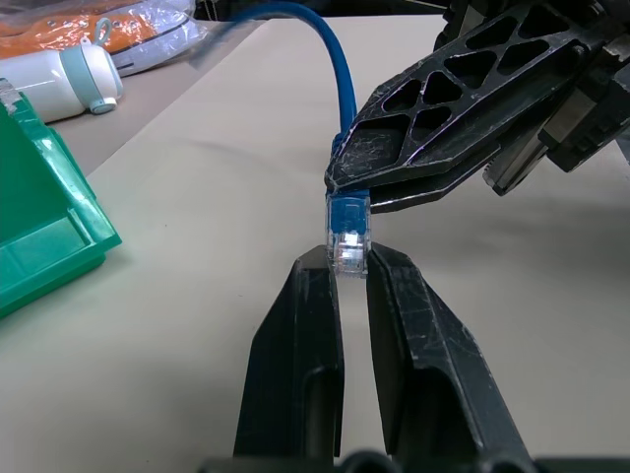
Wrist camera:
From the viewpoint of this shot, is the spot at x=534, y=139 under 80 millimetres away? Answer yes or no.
no
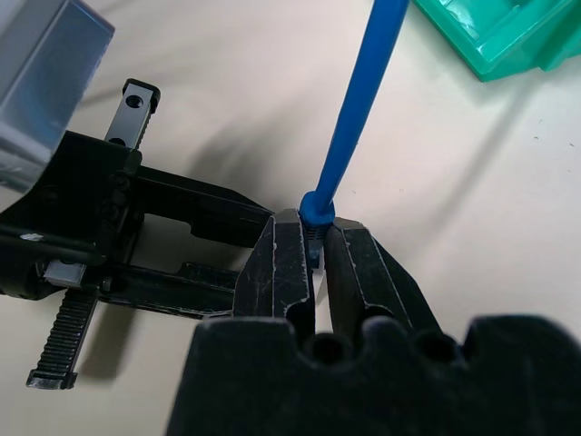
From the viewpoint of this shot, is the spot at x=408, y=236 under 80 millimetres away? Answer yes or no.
no
